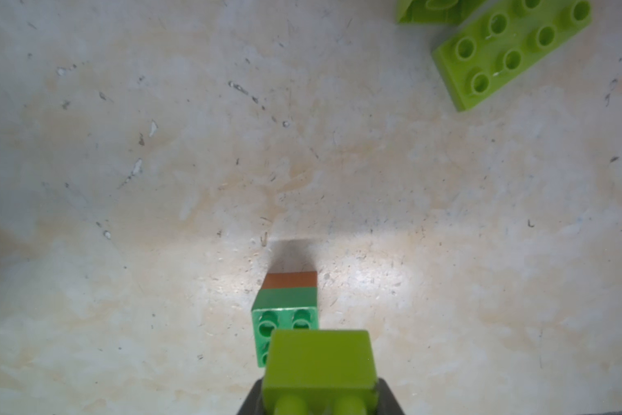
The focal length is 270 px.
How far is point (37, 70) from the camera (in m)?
0.14
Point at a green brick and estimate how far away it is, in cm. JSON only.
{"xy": [544, 12], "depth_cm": 12.4}
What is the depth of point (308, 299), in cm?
13.8
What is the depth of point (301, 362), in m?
0.07
